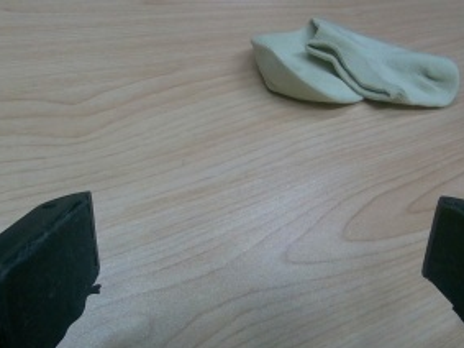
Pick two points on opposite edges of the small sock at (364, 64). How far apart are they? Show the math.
Real size: about 9.9 cm
Edge pixels: (307, 47), (456, 93)
Apparent size = sqrt((456 - 307)^2 + (93 - 47)^2) = 156 px
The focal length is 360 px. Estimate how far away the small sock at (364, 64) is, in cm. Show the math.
Distance = focal length * real size / apparent size = 360 * 9.9 / 156 = 22.8 cm
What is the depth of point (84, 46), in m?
0.215
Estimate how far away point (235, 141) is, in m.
0.177
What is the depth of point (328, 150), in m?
0.182
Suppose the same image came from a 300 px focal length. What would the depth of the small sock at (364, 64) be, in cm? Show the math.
Distance = focal length * real size / apparent size = 300 * 9.9 / 156 = 19.0 cm
